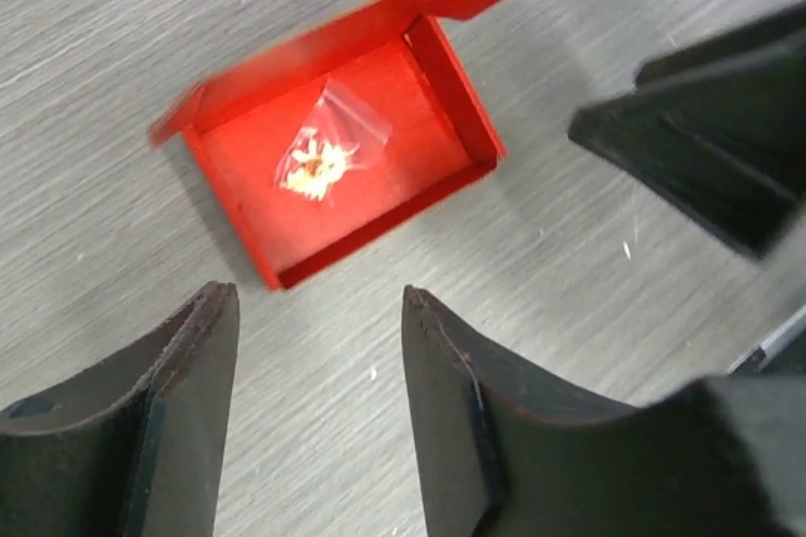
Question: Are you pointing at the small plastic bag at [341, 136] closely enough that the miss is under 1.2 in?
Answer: no

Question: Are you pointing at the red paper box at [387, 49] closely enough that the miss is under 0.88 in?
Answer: no

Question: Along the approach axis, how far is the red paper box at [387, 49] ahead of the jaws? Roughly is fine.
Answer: approximately 0.17 m

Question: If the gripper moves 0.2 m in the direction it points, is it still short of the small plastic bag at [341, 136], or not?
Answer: no

